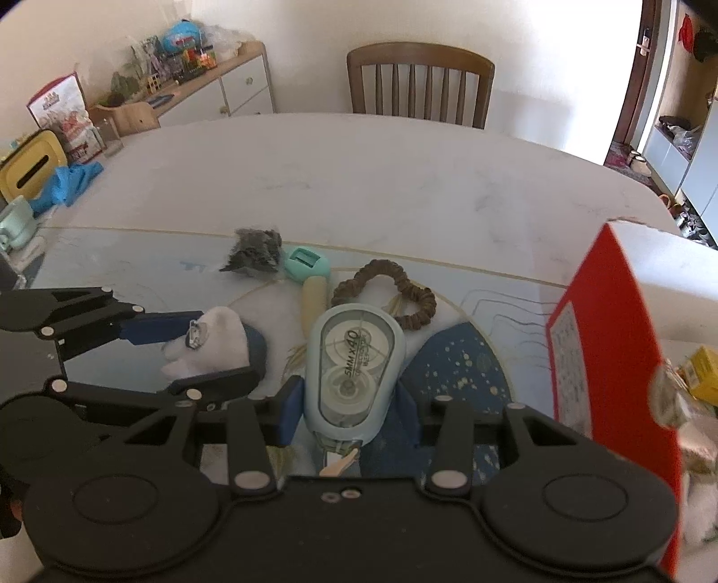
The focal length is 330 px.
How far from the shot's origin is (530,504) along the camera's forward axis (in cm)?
4.6

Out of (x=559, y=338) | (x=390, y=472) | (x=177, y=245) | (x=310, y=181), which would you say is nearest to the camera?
(x=390, y=472)

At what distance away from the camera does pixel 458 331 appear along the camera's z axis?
23.7 centimetres

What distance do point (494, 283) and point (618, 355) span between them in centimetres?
13.9

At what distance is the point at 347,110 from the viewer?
1056 mm

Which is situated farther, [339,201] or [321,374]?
[339,201]

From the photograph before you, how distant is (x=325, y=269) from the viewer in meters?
0.257

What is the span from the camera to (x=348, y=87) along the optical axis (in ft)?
3.202

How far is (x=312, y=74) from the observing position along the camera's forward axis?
95.5 centimetres

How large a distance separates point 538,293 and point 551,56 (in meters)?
1.019

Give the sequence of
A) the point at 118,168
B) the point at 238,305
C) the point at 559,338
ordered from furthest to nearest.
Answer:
1. the point at 118,168
2. the point at 238,305
3. the point at 559,338

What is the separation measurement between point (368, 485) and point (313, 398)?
2.64 inches

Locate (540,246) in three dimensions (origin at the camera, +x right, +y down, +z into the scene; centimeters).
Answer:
(18.0, -6.0, 28.3)

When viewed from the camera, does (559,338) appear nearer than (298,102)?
Yes

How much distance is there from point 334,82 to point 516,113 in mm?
637

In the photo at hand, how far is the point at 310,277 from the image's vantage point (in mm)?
251

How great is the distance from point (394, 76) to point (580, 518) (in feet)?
3.707

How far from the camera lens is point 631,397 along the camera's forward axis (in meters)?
0.113

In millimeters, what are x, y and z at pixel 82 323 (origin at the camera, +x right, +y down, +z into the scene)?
(-133, 7, 125)

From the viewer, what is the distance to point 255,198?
0.347 m

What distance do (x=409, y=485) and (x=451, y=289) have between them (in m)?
0.220

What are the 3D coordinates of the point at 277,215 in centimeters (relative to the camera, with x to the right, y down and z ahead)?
(-7.8, -9.5, 32.7)

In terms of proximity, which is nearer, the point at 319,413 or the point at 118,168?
the point at 319,413
